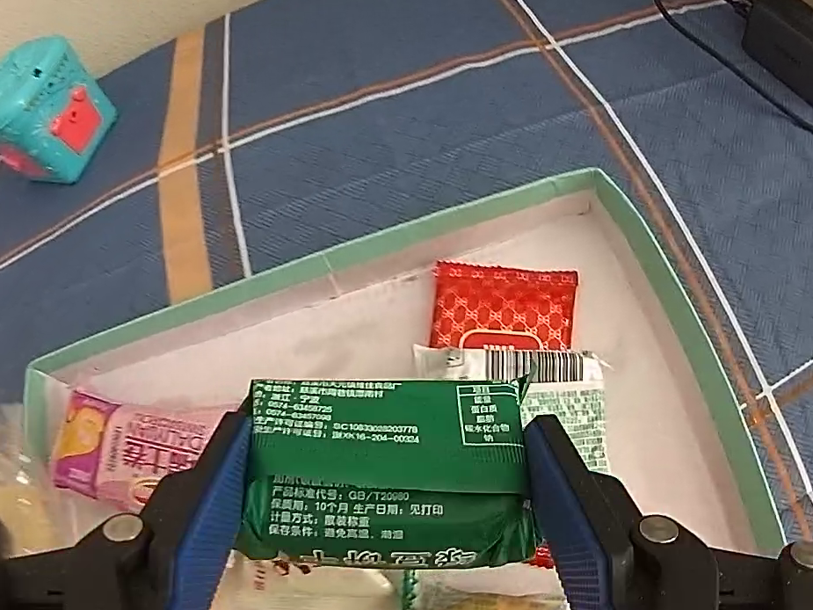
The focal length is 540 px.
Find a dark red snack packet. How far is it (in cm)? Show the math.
Pixel: (484, 305)
Endpoints: (434, 303), (572, 313)
Apparent size = sqrt((572 - 434)^2 + (313 - 303)^2) = 138 px
Actual size: about 5.6 cm
Distance = focal length * actual size / apparent size = 540 * 5.6 / 138 = 21.9 cm
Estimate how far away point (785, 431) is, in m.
0.17
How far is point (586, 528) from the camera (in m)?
0.08
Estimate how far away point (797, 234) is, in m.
0.20
